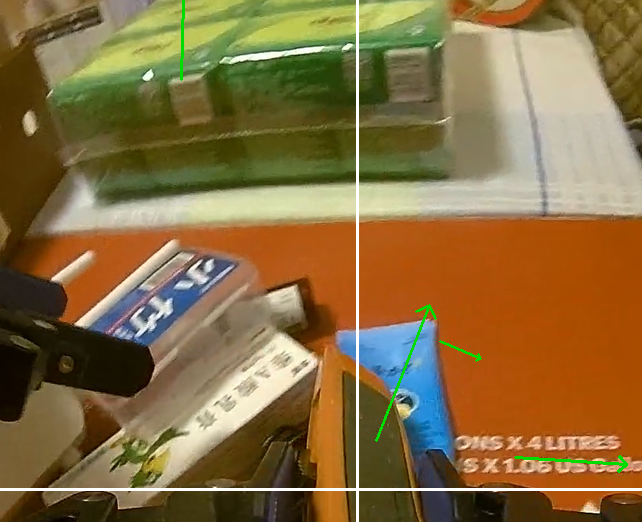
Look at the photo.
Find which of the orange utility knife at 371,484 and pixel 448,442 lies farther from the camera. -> pixel 448,442
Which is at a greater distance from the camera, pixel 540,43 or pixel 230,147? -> pixel 540,43
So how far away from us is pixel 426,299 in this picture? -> 29.0 cm
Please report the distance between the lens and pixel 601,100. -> 41.5 cm
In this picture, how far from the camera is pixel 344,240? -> 33.7 cm
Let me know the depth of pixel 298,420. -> 23.7 cm
